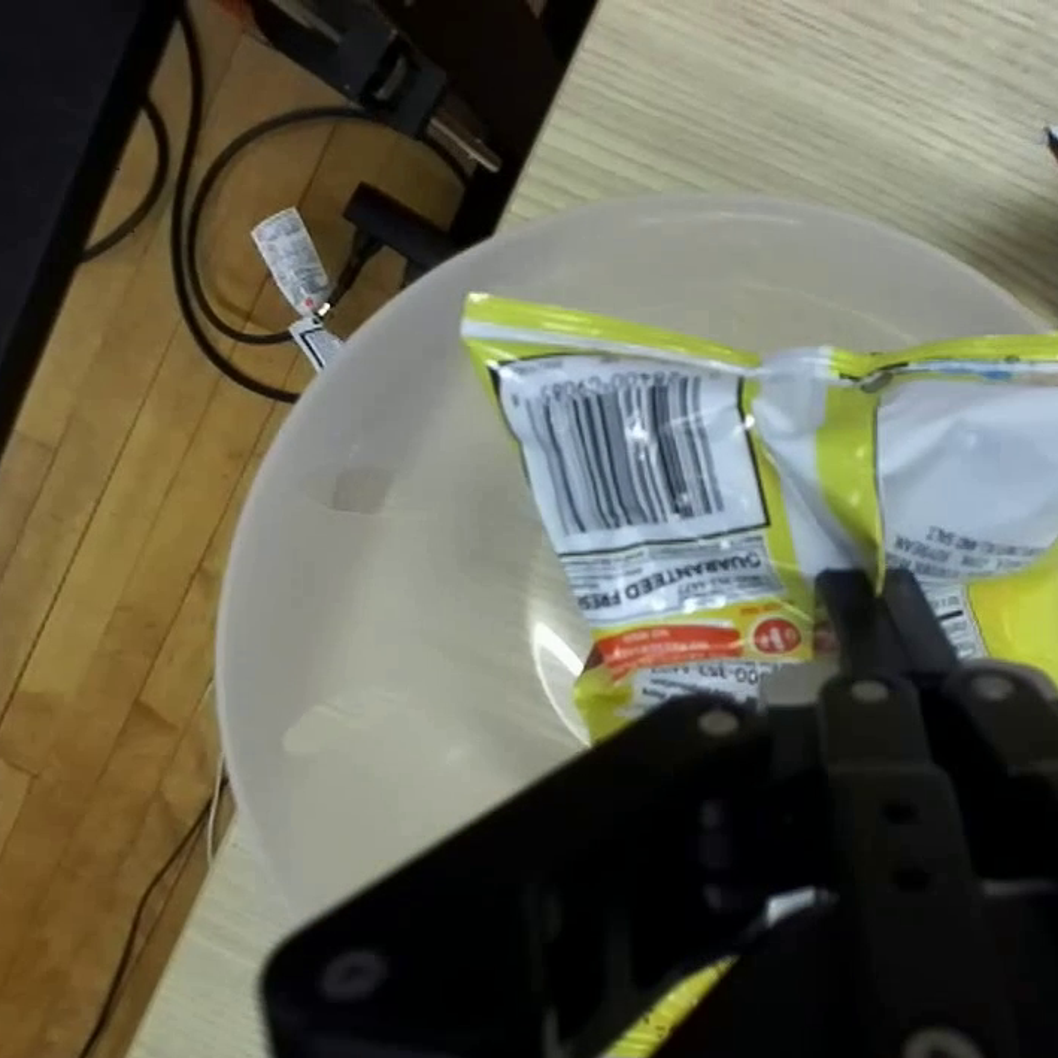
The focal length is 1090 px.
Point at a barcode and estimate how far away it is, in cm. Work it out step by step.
Location: (624, 434)
Opposite edges: (548, 468), (710, 442)
Span in the image = √((710 − 548)² + (468 − 442)²) = 164 px
Real span ≈ 2.6 cm
Distance = focal length × real span / span in the image = 1090 × 2.6 / 164 = 17.3 cm
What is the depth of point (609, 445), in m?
0.171
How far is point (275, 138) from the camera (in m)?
1.093
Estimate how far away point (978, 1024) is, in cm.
7.2
